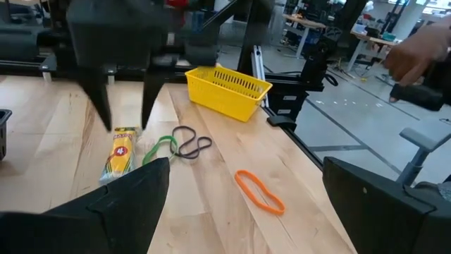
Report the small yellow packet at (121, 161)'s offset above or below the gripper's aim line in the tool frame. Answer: The gripper should go 0.065 m down.
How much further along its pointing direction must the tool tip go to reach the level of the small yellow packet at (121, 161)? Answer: 0.127 m in the pointing direction.
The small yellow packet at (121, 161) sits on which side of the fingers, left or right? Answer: Hmm, left.
